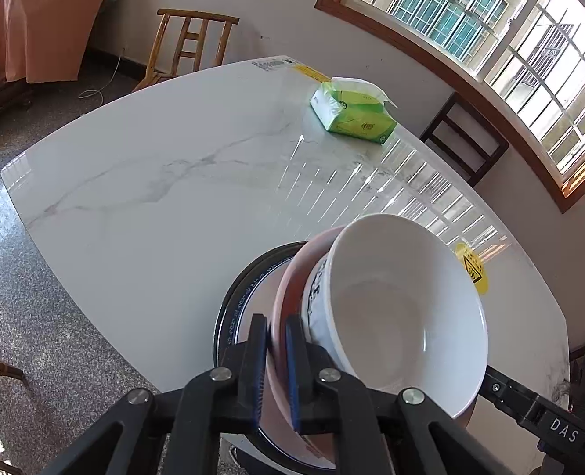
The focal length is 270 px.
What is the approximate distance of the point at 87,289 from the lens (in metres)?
0.17

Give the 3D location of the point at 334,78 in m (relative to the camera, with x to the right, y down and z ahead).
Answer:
(0.075, -0.269, 0.398)

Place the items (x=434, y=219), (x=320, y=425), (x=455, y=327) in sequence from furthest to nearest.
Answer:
(x=434, y=219) → (x=455, y=327) → (x=320, y=425)

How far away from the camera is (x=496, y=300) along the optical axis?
376 mm

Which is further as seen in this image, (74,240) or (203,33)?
(203,33)

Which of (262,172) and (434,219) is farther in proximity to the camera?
(434,219)

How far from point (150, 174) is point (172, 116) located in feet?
0.40

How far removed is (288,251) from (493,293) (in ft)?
1.36

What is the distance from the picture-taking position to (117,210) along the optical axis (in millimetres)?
221

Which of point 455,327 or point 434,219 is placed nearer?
point 455,327

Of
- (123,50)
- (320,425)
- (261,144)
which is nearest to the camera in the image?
(320,425)

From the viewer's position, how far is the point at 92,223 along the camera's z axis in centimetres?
20.3

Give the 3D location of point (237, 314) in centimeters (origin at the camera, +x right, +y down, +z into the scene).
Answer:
(-3.9, 5.4, 18.2)

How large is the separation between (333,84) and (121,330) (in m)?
0.46

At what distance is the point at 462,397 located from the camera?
0.11 metres

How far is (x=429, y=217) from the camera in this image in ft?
1.35

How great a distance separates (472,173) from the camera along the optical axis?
3.368 feet

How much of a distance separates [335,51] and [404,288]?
1204 mm

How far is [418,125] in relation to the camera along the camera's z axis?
41.10 inches

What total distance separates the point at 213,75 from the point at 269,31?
0.92 metres

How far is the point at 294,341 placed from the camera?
0.10 m

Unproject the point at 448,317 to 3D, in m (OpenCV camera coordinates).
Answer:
(0.104, 0.051, 0.152)

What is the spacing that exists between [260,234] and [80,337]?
85.1 centimetres
